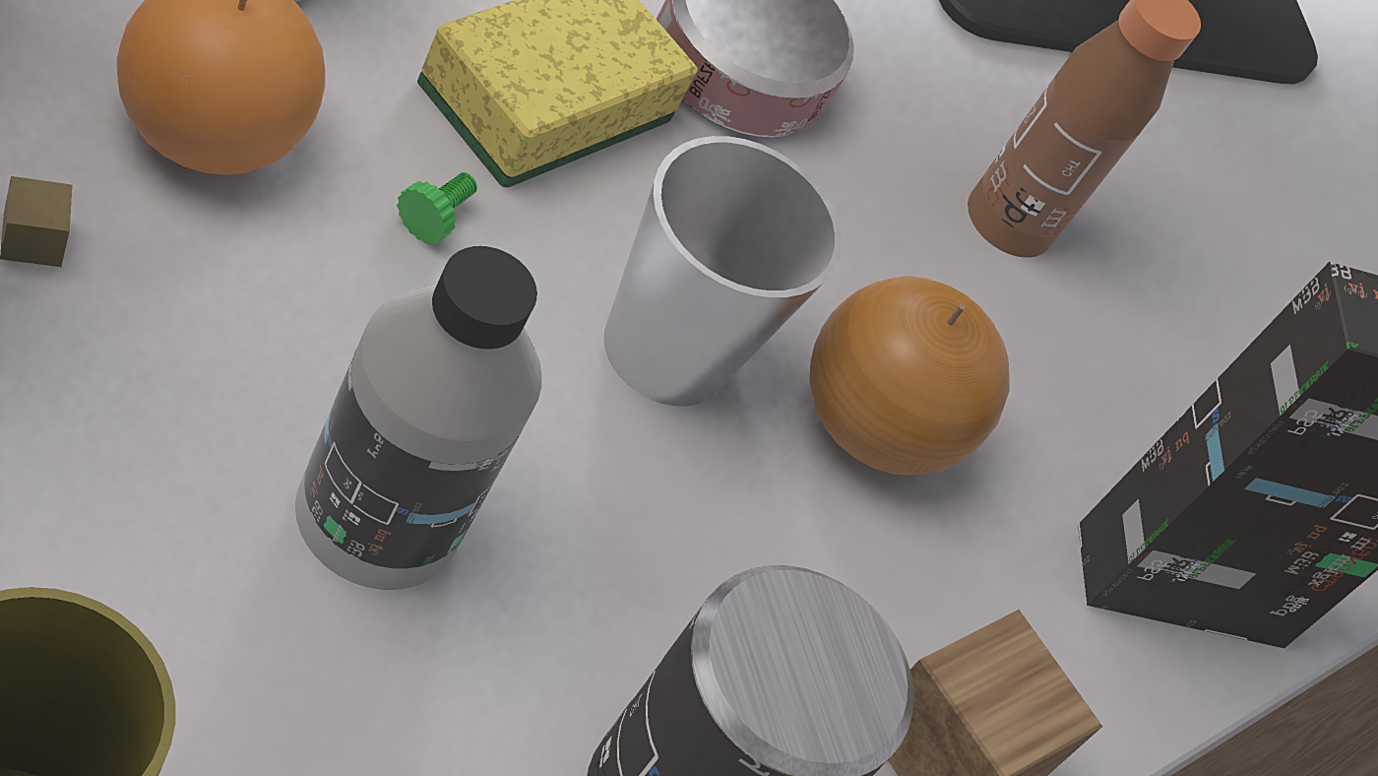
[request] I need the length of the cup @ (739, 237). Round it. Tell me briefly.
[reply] Measured end to end, the cup @ (739, 237) is approximately 0.10 metres.
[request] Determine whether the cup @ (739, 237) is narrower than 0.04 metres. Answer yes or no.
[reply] No
